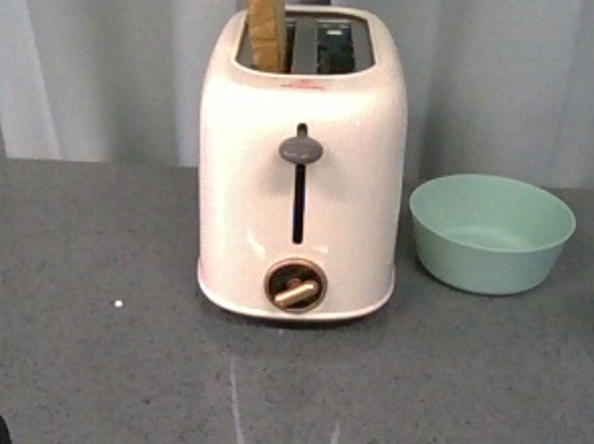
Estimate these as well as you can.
Compute the depth of the surface at (326, 438) in camera coordinates.
44.9 cm
Which one is closer to the lens, the surface at (172, 194) or the surface at (332, 370), in this image?
The surface at (332, 370)
Give me the difference in range between the surface at (558, 25) and the cream toaster at pixel (302, 168), the first being farther.
21.7 cm
How far back from the lens is the surface at (55, 168)?
77.4 cm
Give me the range from the camera to the surface at (314, 33).
60.7 cm
Between the surface at (558, 25) and the cream toaster at pixel (302, 168), what's the distance?
33.1 cm
